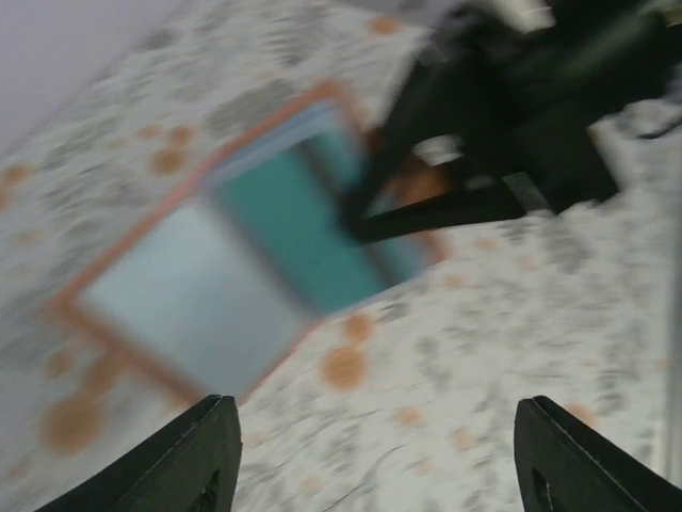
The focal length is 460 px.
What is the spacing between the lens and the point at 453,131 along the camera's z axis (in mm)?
162

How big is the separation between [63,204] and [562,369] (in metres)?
0.516

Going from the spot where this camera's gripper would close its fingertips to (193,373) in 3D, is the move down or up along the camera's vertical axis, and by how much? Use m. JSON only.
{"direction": "down", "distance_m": 0.020}

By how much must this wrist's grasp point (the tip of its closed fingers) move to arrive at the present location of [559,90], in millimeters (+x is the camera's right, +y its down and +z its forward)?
(64, -88, 50)

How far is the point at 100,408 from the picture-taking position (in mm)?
384

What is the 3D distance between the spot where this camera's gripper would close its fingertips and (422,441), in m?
0.302

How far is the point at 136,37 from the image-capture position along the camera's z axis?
2.072ft

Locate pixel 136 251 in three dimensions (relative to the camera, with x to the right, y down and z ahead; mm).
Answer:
(-82, -2, 192)

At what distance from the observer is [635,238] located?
1.546ft

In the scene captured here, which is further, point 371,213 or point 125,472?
point 371,213

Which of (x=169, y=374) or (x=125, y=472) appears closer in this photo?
(x=125, y=472)

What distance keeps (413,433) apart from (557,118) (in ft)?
0.983

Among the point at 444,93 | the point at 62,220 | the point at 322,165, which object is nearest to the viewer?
the point at 444,93

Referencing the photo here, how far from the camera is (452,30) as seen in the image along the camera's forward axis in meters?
0.174

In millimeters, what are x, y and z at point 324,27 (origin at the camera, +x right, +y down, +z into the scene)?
(-23, -326, 657)

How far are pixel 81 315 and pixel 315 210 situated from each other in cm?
10.2

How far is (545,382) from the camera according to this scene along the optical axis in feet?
1.285

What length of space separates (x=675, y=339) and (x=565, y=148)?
0.381m

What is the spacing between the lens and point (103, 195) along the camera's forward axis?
19.61 inches

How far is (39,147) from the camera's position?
1.751 feet

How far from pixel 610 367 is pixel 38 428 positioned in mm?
482

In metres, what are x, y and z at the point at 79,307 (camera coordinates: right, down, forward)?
(-0.102, 0.020, 0.185)

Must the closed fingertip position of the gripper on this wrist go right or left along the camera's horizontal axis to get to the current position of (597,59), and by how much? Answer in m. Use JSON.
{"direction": "right", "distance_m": 0.076}

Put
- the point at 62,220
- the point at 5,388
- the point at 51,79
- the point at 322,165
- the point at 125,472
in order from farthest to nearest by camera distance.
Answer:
the point at 51,79, the point at 62,220, the point at 5,388, the point at 322,165, the point at 125,472

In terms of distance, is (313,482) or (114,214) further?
(114,214)

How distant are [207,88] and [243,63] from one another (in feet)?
0.208

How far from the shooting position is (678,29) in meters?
0.138
